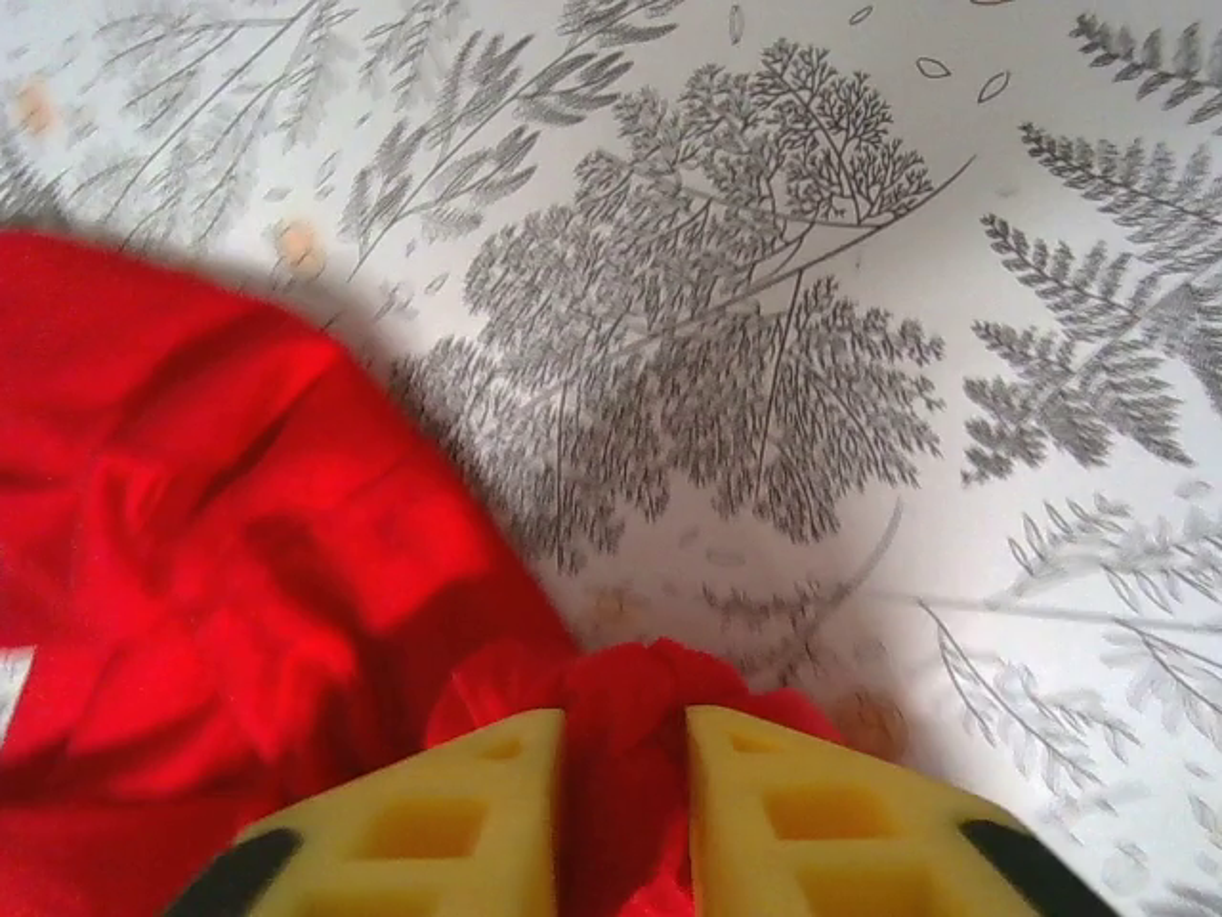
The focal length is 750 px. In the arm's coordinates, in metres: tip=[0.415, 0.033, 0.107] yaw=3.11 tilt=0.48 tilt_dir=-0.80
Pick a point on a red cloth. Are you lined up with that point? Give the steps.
Red cloth: at (264, 597)
Going straight down, the gripper lands at: (626, 742)
Offset right in the picture ≈ -0.112 m
Offset up in the picture ≈ -0.006 m (as if seen from straight overhead; perspective puts the point's pixel above the landing spot)
Picture right, in the arm's axes = (cos(yaw), sin(yaw)) = (cos(3.11), sin(3.11)) = (-1.000, 0.032)
Picture up, in the arm's axes = (-sin(yaw), cos(yaw)) = (-0.032, -1.000)
Move = offset right × picture right + offset up × picture up = -0.112 × (-1.000, 0.032) + (-0.006) × (-0.032, -1.000) = (0.112, 0.002) m
Goal = tip + move = (0.415, 0.033) + (0.112, 0.002) = (0.527, 0.035) m
Length of the move = √(0.112² + 0.002²) = 0.112 m
Lined up (within 0.02 m)? 0.112 ≥ 0.02, so no
